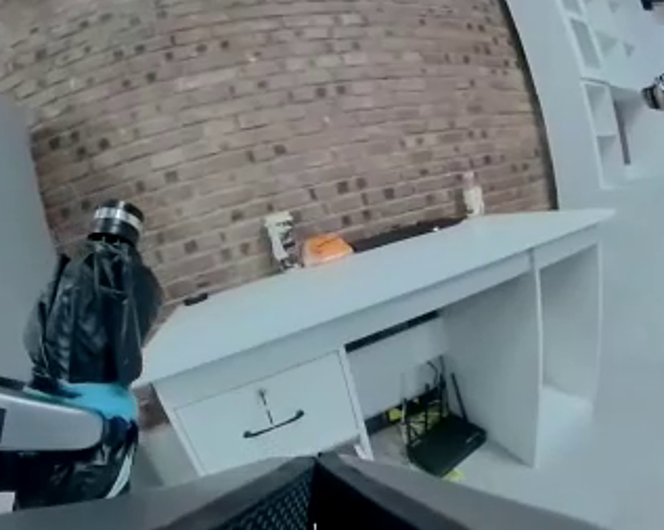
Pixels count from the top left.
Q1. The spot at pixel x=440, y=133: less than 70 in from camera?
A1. Yes

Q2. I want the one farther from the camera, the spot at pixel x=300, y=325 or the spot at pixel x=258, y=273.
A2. The spot at pixel x=258, y=273

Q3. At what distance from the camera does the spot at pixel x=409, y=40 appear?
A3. 45.7 in

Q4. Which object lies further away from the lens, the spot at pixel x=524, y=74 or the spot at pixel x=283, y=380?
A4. The spot at pixel x=524, y=74

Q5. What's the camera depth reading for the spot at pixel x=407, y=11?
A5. 45.4 in

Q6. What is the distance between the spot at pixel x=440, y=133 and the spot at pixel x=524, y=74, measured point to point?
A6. 27.9 in

